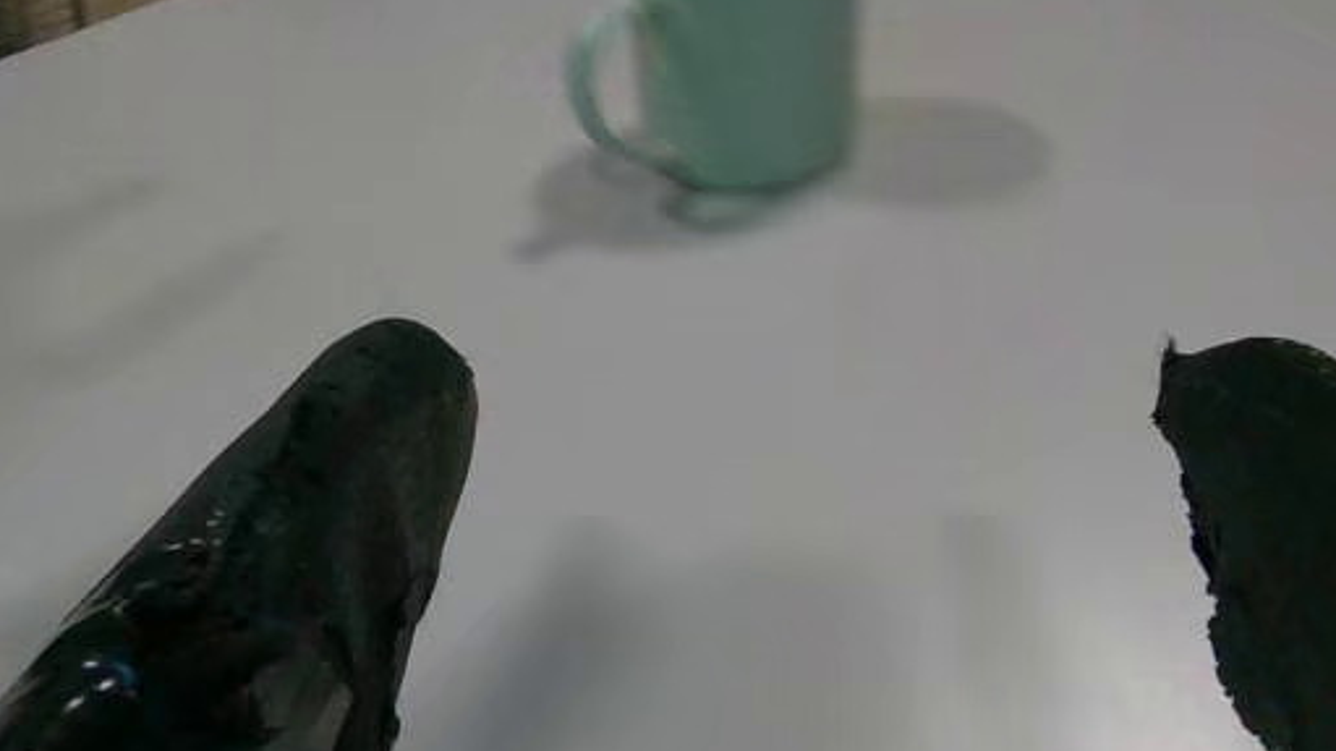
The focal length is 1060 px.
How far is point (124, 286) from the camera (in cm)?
31.5
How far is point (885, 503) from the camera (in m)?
0.22
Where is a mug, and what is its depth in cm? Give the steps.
Pixel: (735, 43)
Endpoints: (577, 40), (859, 50)
Span in the image = √((859 − 577)² + (50 − 40)²) = 282 px
Actual span ≈ 8.9 cm
Distance = focal length × actual span ÷ span in the image = 1060 × 8.9 ÷ 282 = 33.5 cm
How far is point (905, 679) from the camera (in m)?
0.19
